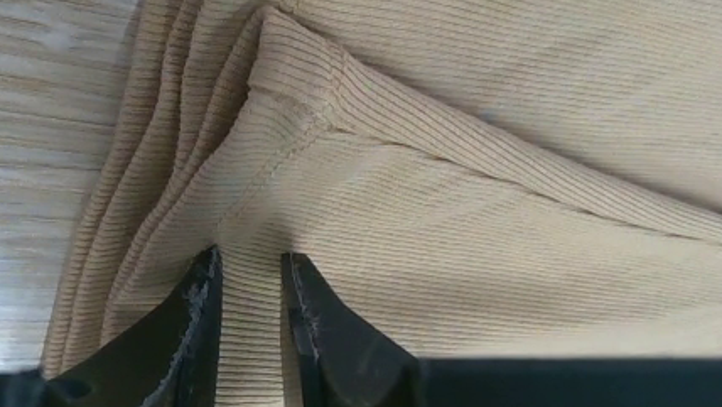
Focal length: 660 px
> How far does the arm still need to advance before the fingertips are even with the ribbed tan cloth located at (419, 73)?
around 1.4 in
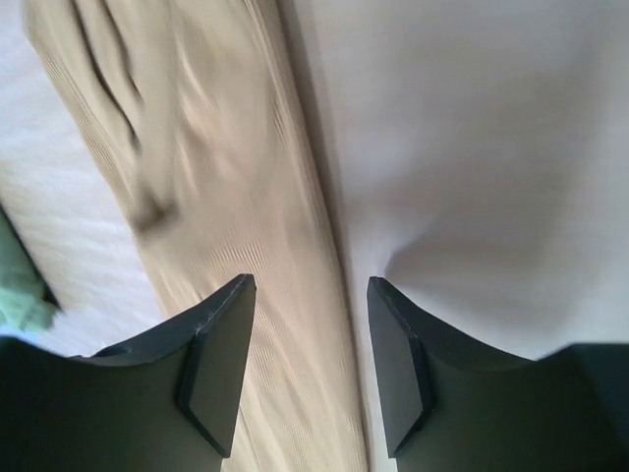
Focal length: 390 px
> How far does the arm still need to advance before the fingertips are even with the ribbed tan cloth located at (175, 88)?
around 3.1 in
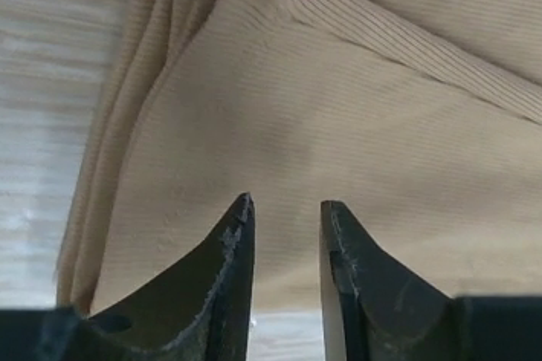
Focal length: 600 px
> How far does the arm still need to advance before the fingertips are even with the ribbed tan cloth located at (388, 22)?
around 2.0 in
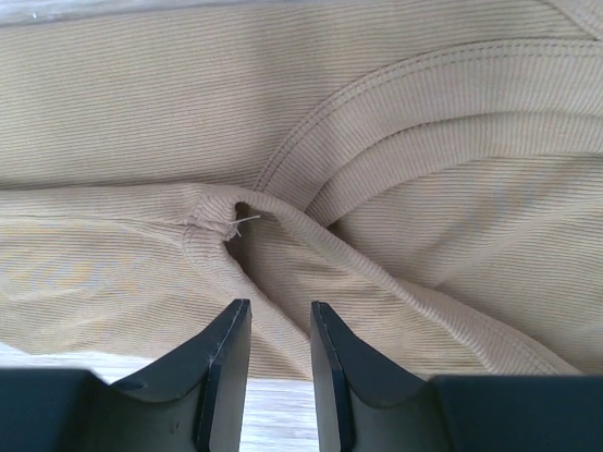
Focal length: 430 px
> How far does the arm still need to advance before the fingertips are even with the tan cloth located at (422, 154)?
around 2.3 in
